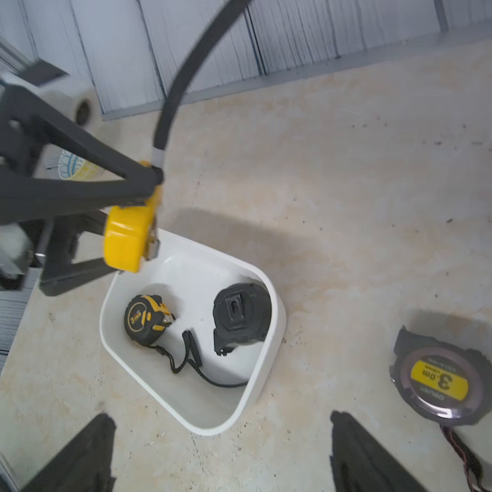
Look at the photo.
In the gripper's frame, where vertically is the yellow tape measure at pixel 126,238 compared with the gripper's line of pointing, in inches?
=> up: 1.4 inches
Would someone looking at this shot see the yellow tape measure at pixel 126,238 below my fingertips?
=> no
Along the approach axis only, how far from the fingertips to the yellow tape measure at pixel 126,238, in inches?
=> 2.6 inches
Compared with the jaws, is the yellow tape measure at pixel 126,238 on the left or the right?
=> left
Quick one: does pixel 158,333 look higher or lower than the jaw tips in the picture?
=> higher
